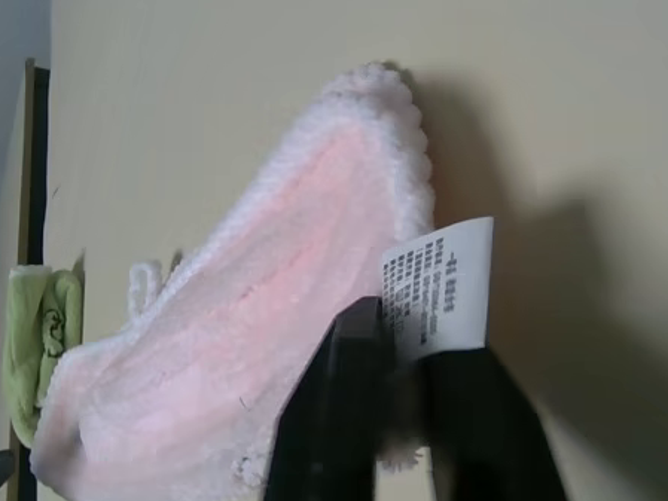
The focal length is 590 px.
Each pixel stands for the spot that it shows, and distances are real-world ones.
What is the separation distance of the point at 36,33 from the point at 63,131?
84.7cm

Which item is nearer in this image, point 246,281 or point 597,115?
point 597,115

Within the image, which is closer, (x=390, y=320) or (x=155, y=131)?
(x=390, y=320)

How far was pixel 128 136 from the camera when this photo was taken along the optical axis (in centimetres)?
47.4

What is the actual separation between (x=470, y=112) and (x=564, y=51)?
1.09 inches

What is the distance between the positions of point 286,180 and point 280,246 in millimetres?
22

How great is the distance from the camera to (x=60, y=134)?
2.707 feet

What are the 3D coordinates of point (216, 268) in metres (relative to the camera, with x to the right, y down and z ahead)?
(-0.042, 0.007, 0.210)

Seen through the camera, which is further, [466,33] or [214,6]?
[214,6]

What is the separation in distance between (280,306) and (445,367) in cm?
9.9

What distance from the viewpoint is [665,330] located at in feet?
0.332

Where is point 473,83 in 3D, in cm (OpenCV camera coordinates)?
(3.5, -4.2, 15.0)

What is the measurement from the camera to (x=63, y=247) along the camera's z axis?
0.696 metres

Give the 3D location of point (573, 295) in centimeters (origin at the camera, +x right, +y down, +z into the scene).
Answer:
(4.8, 0.9, 11.8)

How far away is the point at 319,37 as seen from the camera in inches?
8.68

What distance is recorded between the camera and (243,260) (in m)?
0.201

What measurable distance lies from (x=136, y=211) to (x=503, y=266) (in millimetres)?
343

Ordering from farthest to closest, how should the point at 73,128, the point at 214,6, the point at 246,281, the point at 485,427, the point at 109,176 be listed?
1. the point at 73,128
2. the point at 109,176
3. the point at 214,6
4. the point at 246,281
5. the point at 485,427

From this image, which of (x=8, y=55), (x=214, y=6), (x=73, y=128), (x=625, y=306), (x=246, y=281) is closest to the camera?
(x=625, y=306)

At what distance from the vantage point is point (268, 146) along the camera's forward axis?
0.247m

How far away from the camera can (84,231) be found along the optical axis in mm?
594

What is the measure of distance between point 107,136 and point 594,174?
20.10 inches

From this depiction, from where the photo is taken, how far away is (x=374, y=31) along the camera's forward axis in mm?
191
